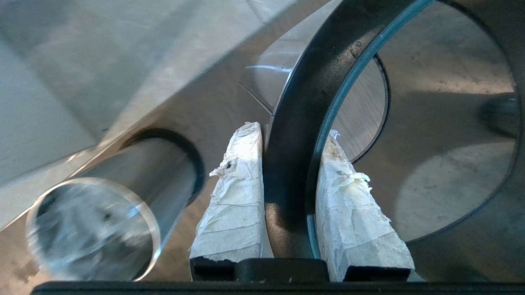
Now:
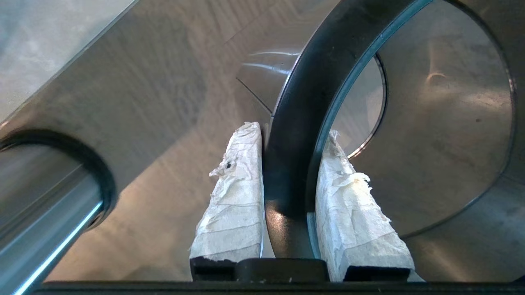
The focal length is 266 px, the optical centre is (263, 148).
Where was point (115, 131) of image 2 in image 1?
[212, 132]
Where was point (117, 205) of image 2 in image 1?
[203, 190]
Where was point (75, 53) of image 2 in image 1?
[195, 76]
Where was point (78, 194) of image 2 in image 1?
[186, 174]
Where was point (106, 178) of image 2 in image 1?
[200, 168]
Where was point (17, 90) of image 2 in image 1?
[152, 100]
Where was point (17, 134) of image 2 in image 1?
[144, 130]
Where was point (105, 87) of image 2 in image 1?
[211, 100]
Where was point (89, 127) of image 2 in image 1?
[194, 128]
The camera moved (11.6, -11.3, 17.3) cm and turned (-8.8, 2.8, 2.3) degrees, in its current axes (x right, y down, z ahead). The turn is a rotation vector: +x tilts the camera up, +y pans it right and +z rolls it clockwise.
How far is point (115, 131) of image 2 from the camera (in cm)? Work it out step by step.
Same point in image 1: (212, 132)
Lens distortion: small
Without the rotation = (212, 132) rotated by (8.8, -2.8, -2.3) degrees = (196, 92)
Shift in x = 196 - 115 = 81 px
Pixels from centre = 196 - 263 = -67 px
Depth = (focal length * move right - pixels from centre * move ahead) / shift = (266 * 11.6 - (-67) * 17.3) / 81 = (3085.6 - (-1159.1)) / 81 = 4244.7 / 81 = 52.4 cm
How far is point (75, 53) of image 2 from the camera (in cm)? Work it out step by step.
Same point in image 1: (195, 76)
Lens distortion: small
Without the rotation = (195, 76) rotated by (8.8, -2.8, -2.3) degrees = (173, 32)
Shift in x = 173 - 75 = 98 px
Pixels from centre = 173 - 263 = -90 px
Depth = (focal length * move right - pixels from centre * move ahead) / shift = (266 * 11.6 - (-90) * 17.3) / 98 = (3085.6 - (-1557)) / 98 = 4642.6 / 98 = 47.4 cm
